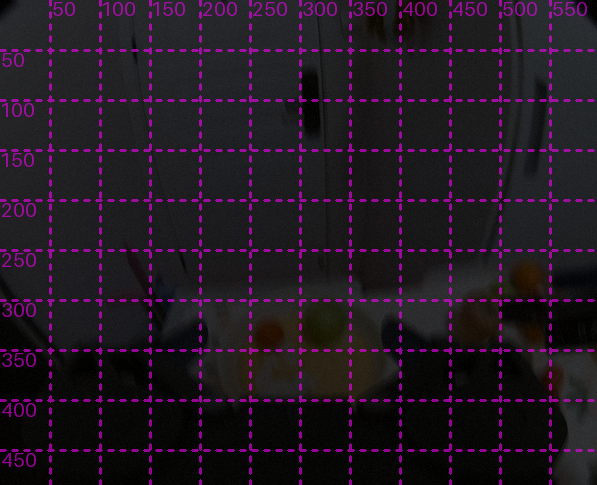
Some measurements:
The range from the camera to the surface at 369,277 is 135 centimetres.
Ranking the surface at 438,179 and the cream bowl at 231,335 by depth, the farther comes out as the surface at 438,179.
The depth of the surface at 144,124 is 96 centimetres.
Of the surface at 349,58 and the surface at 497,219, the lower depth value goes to the surface at 497,219.
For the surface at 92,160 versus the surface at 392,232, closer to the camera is the surface at 92,160.
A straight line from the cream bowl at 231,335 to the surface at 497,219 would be 52 centimetres long.
